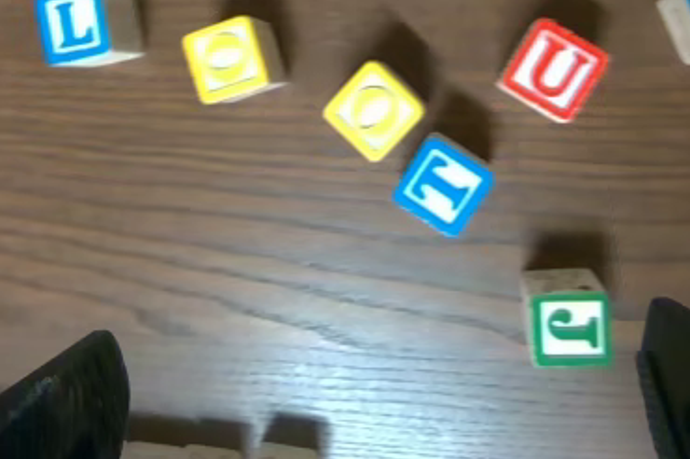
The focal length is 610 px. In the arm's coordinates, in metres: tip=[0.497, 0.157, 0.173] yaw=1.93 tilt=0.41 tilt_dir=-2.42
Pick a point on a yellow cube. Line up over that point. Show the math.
Yellow cube: at (375, 109)
Where the gripper would land: (420, 219)
Error right in the picture ≈ -0.018 m
Error up in the picture ≈ 0.043 m
Picture right, in the arm's axes = (cos(yaw), sin(yaw)) = (cos(1.93), sin(1.93)) = (-0.352, 0.936)
Picture up, in the arm's axes = (-sin(yaw), cos(yaw)) = (-0.936, -0.352)
Move = error right × picture right + error up × picture up = -0.018 × (-0.352, 0.936) + 0.043 × (-0.936, -0.352) = (-0.034, -0.032) m
Target = tip + move = (0.497, 0.157) + (-0.034, -0.032) = (0.463, 0.125) m
Length of the move = √((-0.034)² + (-0.032)²) = 0.047 m
Lined up before the move (within 0.02 m)? 0.047 ≥ 0.02, so no
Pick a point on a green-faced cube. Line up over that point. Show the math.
Green-faced cube: at (565, 299)
Where the gripper would land: (420, 219)
Error right in the picture ≈ 0.057 m
Error up in the picture ≈ -0.030 m
Picture right, in the arm's axes = (cos(yaw), sin(yaw)) = (cos(1.93), sin(1.93)) = (-0.352, 0.936)
Picture up, in the arm's axes = (-sin(yaw), cos(yaw)) = (-0.936, -0.352)
Move = error right × picture right + error up × picture up = 0.057 × (-0.352, 0.936) + (-0.030) × (-0.936, -0.352) = (0.008, 0.064) m
Target = tip + move = (0.497, 0.157) + (0.008, 0.064) = (0.505, 0.221) m
Length of the move = √(0.008² + 0.064²) = 0.064 m
Lined up before the move (within 0.02 m)? 0.064 ≥ 0.02, so no
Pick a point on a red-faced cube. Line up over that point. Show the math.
Red-faced cube: at (552, 71)
Where the gripper would land: (420, 219)
Error right in the picture ≈ 0.050 m
Error up in the picture ≈ 0.058 m
Picture right, in the arm's axes = (cos(yaw), sin(yaw)) = (cos(1.93), sin(1.93)) = (-0.352, 0.936)
Picture up, in the arm's axes = (-sin(yaw), cos(yaw)) = (-0.936, -0.352)
Move = error right × picture right + error up × picture up = 0.050 × (-0.352, 0.936) + 0.058 × (-0.936, -0.352) = (-0.072, 0.026) m
Target = tip + move = (0.497, 0.157) + (-0.072, 0.026) = (0.425, 0.183) m
Length of the move = √((-0.072)² + 0.026²) = 0.077 m
Lined up before the move (within 0.02 m)? 0.077 ≥ 0.02, so no
